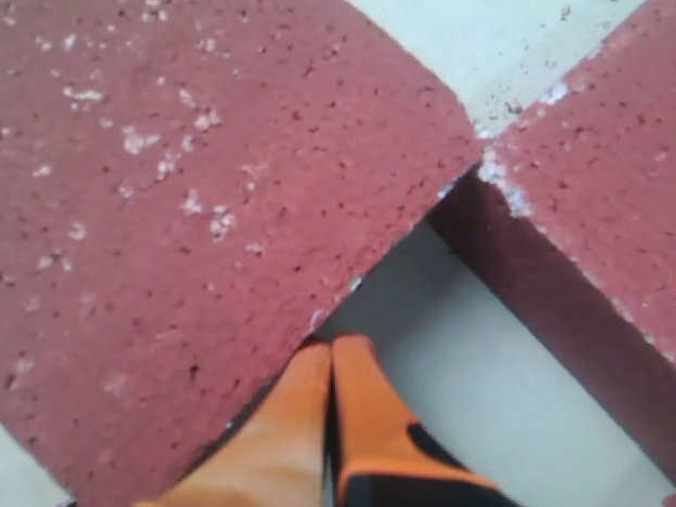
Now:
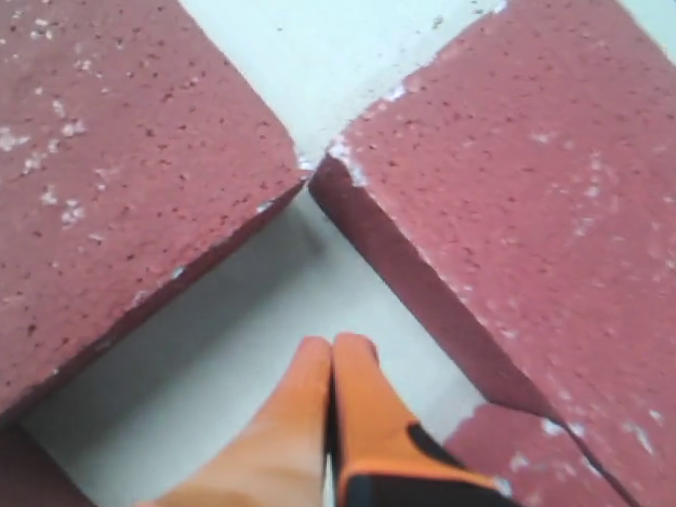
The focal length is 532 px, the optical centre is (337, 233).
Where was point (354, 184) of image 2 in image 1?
[512, 213]
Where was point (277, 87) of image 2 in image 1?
hidden
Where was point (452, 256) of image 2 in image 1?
[660, 310]
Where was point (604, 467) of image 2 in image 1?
out of view
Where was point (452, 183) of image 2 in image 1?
[647, 208]
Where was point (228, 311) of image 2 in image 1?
hidden
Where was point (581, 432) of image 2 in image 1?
out of view
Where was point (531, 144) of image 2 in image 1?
out of view
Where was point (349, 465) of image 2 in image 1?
on the gripper
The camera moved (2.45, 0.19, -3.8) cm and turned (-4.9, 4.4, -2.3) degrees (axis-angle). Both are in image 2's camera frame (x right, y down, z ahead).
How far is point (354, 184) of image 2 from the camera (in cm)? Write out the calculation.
Same point in image 1: (512, 213)
Lens distortion: small
Corrected for the turn = (512, 213) rotated by (4.9, -4.4, 2.3) degrees = (470, 174)
Parallax in x = 470 − 354 = 116 px
Pixels from centre = 470 − 337 = 133 px
Depth = (focal length × move right − pixels from centre × move ahead) / parallax = (532 × 2.45 − 133 × (-3.8)) / 116 = (1303.4 − (-505.4)) / 116 = 1808.8 / 116 = 15.6 cm
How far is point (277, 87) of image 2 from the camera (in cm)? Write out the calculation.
Same point in image 1: hidden, so can't triangulate
Depth by eye ≈ 20.1 cm
